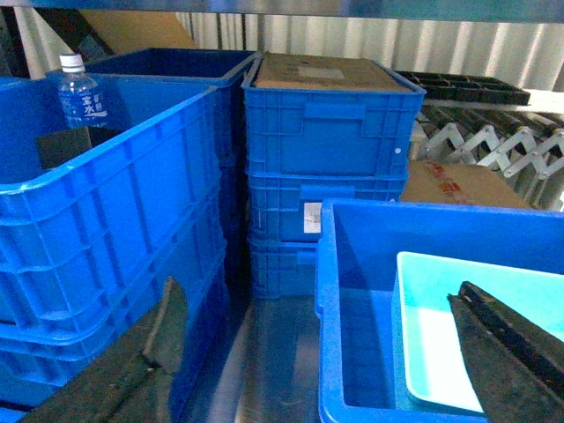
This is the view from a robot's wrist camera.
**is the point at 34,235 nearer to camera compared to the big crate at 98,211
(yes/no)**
yes

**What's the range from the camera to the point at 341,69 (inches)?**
30.8in from the camera.

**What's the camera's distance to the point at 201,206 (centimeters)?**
58.0cm from the camera.

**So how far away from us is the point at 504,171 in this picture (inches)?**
The depth is 43.9in.

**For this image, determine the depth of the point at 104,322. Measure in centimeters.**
I'd estimate 35.4cm.

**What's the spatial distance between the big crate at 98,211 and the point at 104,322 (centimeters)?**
Approximately 11.4cm.

